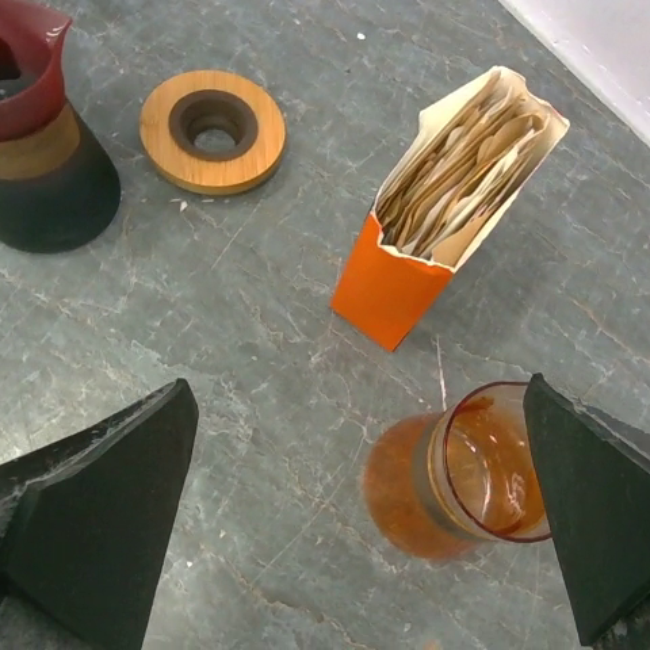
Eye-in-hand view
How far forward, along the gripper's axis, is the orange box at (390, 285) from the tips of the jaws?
The approach-axis offset between the TCP and the orange box at (390, 285) is 5.5 in.
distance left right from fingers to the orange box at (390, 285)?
Centering the tool tip on the orange box at (390, 285) calls for a sideways translation of 0.6 in right.
